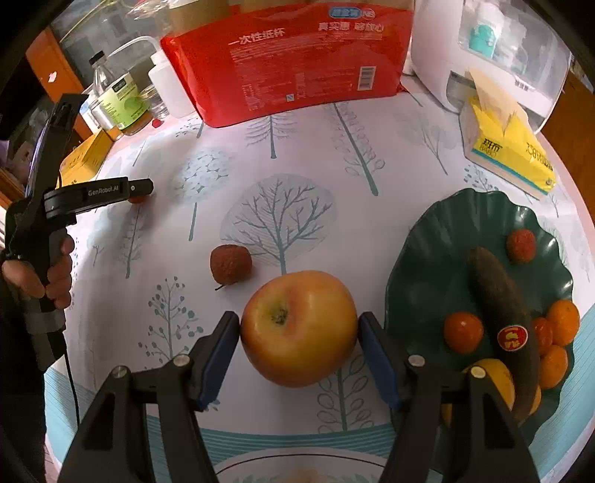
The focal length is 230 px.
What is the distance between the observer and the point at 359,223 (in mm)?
178

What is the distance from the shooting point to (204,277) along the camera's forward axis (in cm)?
17.5

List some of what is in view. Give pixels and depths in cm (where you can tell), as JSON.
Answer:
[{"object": "red paper-cup pack", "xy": [290, 55]}, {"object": "dark banana", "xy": [502, 316]}, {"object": "dark green plate", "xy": [428, 260], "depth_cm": 14.4}, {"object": "yellow tissue box", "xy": [509, 148]}, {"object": "brown lychee", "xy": [231, 265], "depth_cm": 14.8}, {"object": "large yellow-red apple", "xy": [299, 327], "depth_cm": 9.8}]

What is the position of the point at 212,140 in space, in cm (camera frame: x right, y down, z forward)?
(-10.8, -14.4, 24.3)

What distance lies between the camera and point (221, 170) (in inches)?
8.60

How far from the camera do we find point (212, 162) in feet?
0.740

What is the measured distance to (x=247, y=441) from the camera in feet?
0.403

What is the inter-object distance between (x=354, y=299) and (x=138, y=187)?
243mm

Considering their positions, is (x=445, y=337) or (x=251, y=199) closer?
(x=445, y=337)

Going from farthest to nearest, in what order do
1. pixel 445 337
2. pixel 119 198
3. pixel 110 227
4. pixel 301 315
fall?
pixel 110 227 → pixel 119 198 → pixel 445 337 → pixel 301 315

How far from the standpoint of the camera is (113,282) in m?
0.184

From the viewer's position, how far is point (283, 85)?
20.6 centimetres

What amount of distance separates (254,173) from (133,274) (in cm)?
16.1

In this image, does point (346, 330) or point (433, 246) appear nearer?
point (346, 330)

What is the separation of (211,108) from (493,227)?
1.067 ft

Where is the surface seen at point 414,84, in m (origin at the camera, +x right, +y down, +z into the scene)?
(0.195, -0.292, 0.266)

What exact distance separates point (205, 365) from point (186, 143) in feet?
0.930

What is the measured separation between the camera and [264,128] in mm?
238
